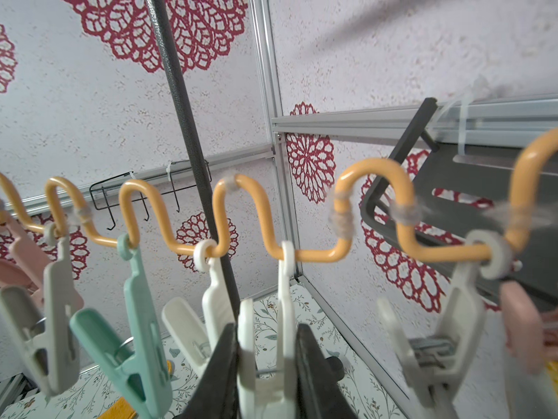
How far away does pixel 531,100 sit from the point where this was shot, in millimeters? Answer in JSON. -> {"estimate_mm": 164}
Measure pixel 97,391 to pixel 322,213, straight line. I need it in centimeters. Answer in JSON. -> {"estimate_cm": 60}
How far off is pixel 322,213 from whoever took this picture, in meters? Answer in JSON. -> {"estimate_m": 0.54}
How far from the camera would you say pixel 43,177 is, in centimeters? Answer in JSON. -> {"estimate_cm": 46}
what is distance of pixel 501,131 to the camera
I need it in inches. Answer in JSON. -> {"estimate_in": 7}
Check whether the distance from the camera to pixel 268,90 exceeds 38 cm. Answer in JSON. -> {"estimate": true}
